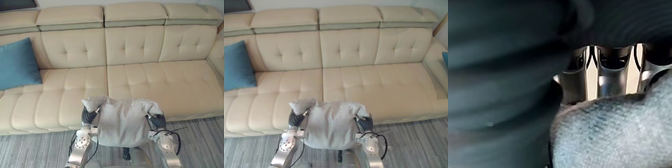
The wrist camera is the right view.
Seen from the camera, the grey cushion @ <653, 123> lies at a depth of 2.6 inches.
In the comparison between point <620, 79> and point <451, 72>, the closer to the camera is point <451, 72>.
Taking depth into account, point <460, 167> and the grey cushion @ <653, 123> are 2.4 inches apart.
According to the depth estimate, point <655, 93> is 2.7 inches from the camera.
